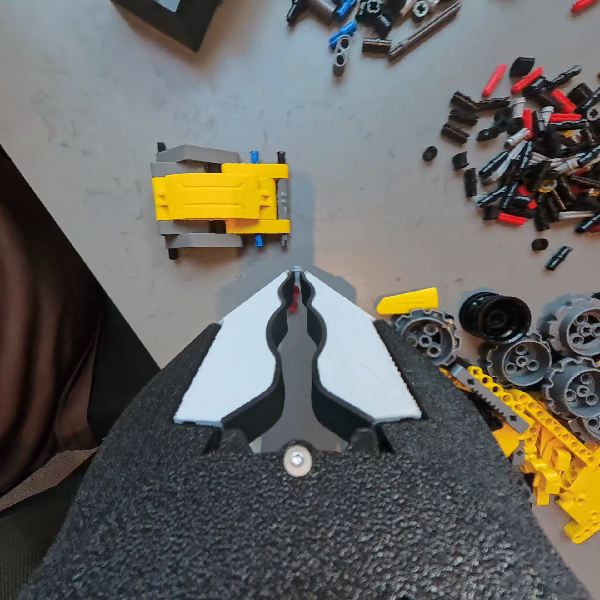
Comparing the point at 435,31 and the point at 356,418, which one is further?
the point at 435,31

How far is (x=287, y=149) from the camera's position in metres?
0.155

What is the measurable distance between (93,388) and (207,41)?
1.074 ft

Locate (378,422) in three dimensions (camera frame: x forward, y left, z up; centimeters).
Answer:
(6.3, -2.0, -3.1)

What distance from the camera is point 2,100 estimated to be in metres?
0.153

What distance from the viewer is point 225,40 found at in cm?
14.6

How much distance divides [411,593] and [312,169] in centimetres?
17.3

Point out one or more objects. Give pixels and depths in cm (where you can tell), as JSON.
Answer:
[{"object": "yellow-and-grey sub-assembly", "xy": [221, 198], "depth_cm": 14.3}, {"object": "small grey peg", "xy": [296, 269]}, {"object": "table", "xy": [97, 97], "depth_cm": 15.2}]

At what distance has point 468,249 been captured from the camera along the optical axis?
0.532ft

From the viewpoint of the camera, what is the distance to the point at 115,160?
15.8cm

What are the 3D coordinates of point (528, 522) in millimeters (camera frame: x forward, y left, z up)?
(47, -43, -41)

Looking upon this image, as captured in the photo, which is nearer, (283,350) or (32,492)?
(283,350)

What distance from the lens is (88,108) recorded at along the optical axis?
0.503 ft

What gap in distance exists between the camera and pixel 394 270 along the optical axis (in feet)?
0.544

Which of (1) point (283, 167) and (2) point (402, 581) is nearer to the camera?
(2) point (402, 581)

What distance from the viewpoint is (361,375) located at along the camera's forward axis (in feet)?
0.247

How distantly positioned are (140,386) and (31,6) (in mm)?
296

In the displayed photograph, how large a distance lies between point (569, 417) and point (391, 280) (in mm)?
139
